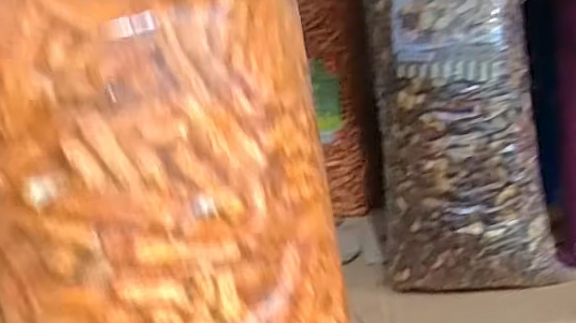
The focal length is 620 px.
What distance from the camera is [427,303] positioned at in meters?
0.694

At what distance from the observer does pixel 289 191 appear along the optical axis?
258 mm

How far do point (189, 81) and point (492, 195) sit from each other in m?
0.472

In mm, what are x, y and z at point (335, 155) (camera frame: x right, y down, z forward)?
(73, -9, 928)

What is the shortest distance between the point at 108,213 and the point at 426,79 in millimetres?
475

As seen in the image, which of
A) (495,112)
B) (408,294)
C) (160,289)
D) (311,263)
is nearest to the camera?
(160,289)

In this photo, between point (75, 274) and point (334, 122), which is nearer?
point (75, 274)

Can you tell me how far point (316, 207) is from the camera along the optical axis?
0.880 ft

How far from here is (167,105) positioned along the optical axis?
9.28 inches

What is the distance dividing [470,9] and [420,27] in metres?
0.056

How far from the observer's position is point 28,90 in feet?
0.773

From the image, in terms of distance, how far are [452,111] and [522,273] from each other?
193 millimetres

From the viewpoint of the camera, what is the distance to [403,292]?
720 millimetres

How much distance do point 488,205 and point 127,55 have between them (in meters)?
0.488

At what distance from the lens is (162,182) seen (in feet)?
0.757

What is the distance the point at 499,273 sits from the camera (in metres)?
0.647

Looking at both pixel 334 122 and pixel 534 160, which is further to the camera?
pixel 334 122

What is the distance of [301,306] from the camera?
10.00 inches

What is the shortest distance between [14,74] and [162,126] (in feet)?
0.169

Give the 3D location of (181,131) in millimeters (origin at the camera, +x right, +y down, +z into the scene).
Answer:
(-36, -11, 234)

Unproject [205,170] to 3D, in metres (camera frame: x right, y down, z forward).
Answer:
(-0.028, 0.003, 0.236)

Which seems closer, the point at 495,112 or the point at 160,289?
the point at 160,289

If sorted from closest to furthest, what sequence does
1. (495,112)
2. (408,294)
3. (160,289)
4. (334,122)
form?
(160,289) → (495,112) → (408,294) → (334,122)
